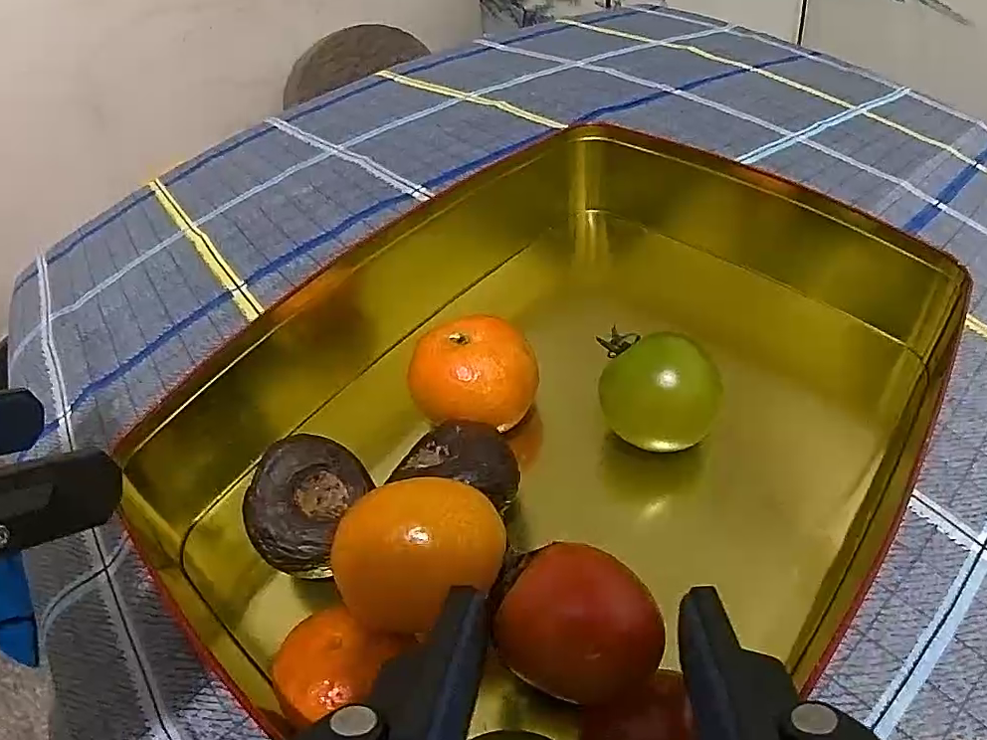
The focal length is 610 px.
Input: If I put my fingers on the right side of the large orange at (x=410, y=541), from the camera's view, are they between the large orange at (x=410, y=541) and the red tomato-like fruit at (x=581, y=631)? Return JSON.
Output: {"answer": "yes"}
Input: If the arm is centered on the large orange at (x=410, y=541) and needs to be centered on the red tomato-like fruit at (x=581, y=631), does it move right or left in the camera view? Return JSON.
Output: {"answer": "right"}
